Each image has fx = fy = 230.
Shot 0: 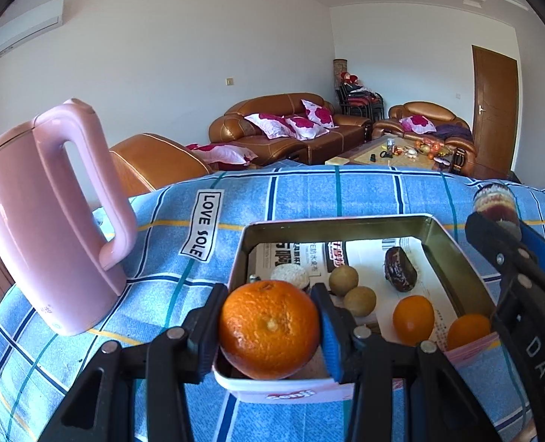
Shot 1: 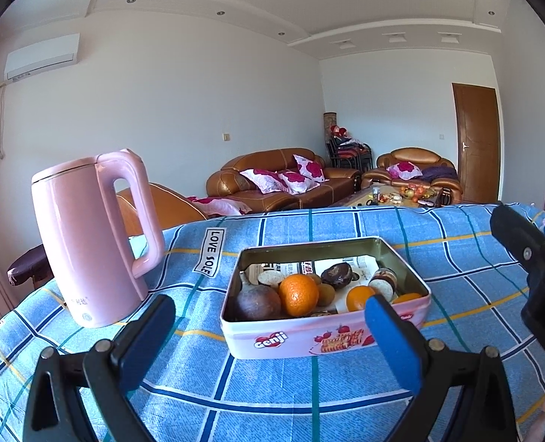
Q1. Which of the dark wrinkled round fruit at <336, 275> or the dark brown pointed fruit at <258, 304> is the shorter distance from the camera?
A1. the dark brown pointed fruit

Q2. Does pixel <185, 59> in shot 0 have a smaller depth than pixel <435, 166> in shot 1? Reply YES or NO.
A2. YES

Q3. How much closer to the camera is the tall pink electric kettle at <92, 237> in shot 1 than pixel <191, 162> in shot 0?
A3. 69.6 cm

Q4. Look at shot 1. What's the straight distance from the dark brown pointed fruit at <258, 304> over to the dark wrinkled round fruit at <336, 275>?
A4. about 10.9 cm

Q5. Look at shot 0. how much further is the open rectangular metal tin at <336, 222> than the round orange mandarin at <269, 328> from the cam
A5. about 13.6 cm

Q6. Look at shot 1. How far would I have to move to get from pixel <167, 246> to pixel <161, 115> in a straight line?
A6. about 219.8 cm

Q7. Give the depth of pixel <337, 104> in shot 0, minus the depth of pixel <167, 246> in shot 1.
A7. 327.5 cm

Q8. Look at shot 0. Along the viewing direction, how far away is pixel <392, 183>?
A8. about 25.5 cm

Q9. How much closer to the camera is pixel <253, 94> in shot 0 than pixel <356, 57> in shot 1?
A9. 90.4 cm

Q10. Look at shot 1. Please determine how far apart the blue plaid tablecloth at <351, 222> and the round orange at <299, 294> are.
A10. about 18.5 cm

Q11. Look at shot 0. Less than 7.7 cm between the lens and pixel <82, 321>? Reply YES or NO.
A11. NO

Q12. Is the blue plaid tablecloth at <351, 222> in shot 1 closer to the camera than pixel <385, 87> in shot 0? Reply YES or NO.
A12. YES

